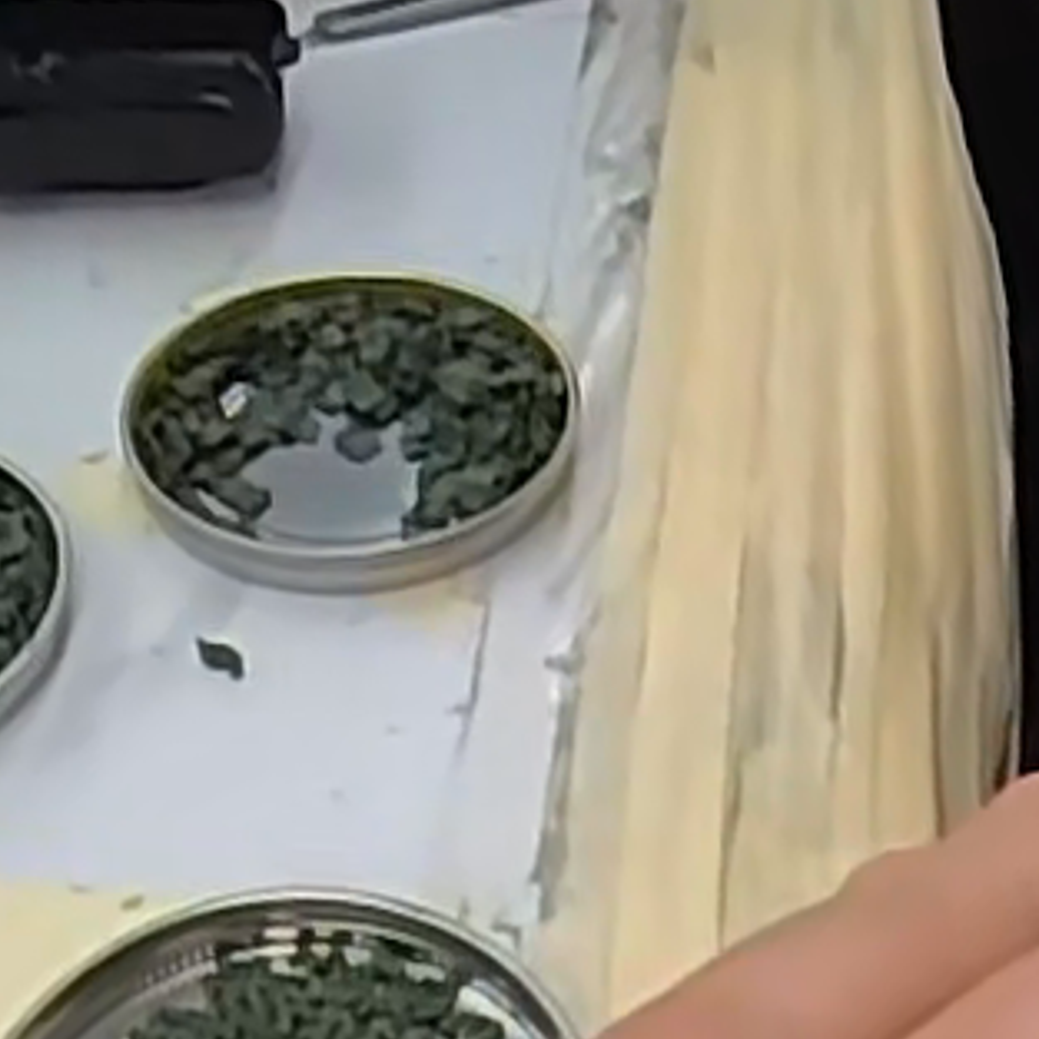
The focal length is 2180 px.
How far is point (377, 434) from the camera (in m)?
0.39
